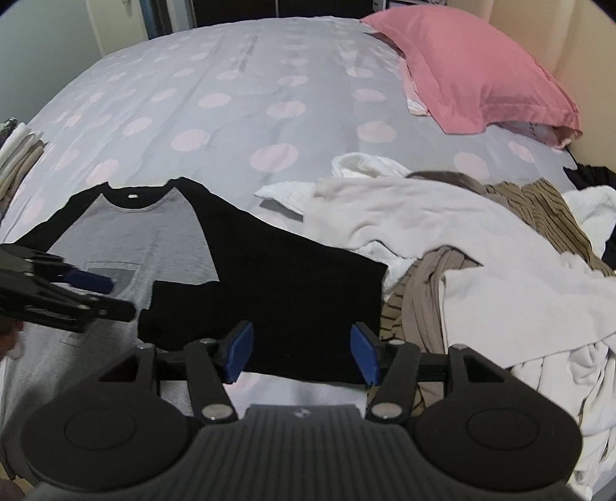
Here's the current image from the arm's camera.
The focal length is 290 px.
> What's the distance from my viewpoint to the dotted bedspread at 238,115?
497 mm
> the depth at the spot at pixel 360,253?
303 mm
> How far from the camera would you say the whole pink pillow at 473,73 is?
453 mm
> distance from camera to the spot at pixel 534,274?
208 mm
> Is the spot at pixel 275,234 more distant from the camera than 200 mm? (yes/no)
yes
